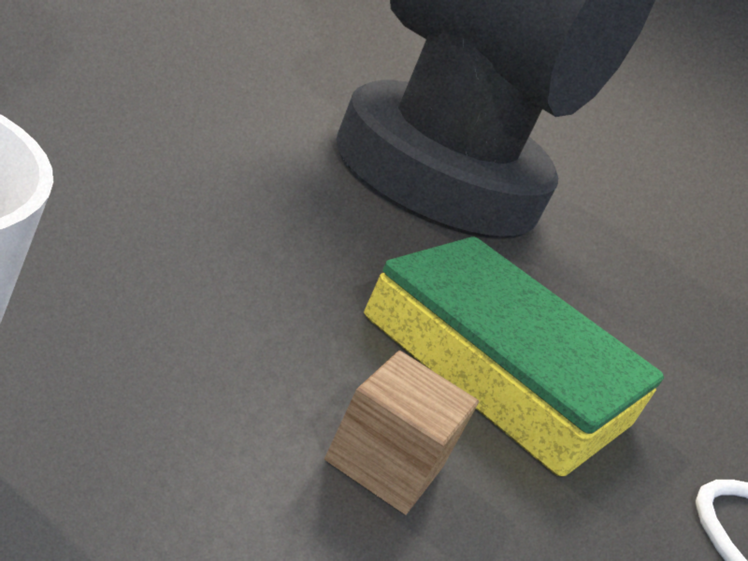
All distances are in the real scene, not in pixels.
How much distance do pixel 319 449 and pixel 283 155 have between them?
232mm

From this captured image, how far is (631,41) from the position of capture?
1.702ft

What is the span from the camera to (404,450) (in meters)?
0.297

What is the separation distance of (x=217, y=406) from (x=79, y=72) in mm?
265

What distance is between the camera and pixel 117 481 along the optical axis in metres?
0.273

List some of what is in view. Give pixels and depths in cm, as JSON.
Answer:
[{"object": "cube", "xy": [400, 430], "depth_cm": 29.6}]

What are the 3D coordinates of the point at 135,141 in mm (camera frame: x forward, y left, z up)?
(458, 119, 69)

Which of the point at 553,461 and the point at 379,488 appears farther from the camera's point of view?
the point at 553,461

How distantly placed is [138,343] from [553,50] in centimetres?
25.0

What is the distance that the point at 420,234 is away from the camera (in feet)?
1.609

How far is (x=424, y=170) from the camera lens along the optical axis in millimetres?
491

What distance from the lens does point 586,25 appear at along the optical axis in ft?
1.494

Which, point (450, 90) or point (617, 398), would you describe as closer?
point (617, 398)

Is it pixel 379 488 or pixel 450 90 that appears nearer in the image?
pixel 379 488

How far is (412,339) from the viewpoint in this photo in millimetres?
385

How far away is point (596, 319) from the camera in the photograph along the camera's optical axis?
0.483 metres

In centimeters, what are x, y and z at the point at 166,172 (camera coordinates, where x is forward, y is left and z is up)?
(44.4, 10.0, 5.2)

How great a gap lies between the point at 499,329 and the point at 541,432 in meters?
0.045
